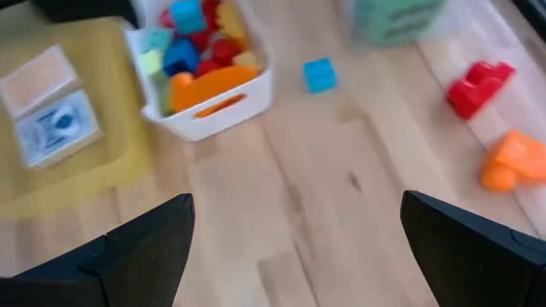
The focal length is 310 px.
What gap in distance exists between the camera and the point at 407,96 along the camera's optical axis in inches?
14.44

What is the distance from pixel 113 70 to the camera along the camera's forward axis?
16.32 inches

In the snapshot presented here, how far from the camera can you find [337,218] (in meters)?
0.329

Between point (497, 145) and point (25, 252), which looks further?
point (25, 252)

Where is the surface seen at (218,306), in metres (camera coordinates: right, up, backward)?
(-0.054, -0.154, -0.313)

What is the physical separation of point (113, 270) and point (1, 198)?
425 mm

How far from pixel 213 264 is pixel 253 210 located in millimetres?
69

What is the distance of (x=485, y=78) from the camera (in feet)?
1.084

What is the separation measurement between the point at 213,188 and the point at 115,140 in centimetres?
13.9

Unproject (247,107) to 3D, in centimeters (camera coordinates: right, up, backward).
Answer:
(-2.8, 5.1, -34.8)

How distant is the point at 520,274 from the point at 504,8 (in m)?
0.460

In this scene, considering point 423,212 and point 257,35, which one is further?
point 257,35

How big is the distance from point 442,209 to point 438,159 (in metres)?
0.283

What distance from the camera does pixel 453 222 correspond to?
0.080 meters

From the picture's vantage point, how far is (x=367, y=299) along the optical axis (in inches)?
11.86

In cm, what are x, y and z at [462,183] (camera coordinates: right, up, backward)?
(20.0, -3.2, -32.7)

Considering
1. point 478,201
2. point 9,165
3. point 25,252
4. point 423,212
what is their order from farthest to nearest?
1. point 9,165
2. point 25,252
3. point 478,201
4. point 423,212

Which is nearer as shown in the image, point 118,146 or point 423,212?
point 423,212

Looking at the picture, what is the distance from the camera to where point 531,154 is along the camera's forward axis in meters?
0.299

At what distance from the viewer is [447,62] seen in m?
0.376

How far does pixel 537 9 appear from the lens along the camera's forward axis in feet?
1.209

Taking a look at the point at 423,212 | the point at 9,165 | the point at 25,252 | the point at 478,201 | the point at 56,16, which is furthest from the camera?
the point at 9,165

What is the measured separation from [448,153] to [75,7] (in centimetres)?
36.6
